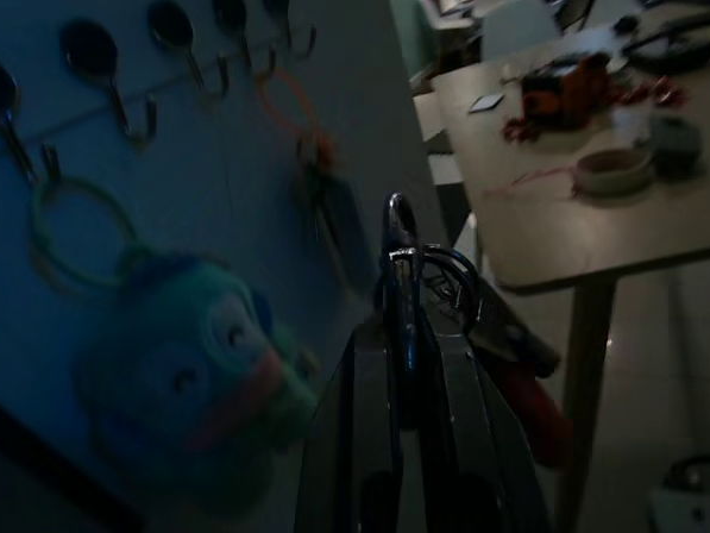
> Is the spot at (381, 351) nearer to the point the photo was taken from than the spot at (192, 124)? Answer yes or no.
yes
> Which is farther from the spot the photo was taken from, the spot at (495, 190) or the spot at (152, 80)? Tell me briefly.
It's the spot at (495, 190).
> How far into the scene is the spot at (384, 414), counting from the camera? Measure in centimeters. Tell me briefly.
The camera is 7.7 cm from the spot at (384, 414).
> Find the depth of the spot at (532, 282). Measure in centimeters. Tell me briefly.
53.0 cm, roughly.
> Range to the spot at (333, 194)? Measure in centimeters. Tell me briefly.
The depth is 27.1 cm.
